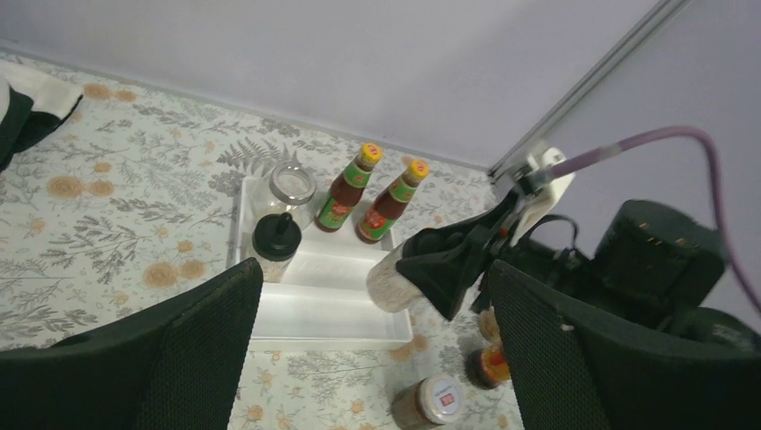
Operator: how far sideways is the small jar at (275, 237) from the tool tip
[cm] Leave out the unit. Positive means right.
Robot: -13.5
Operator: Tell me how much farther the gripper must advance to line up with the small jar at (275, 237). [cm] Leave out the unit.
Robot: 22.0
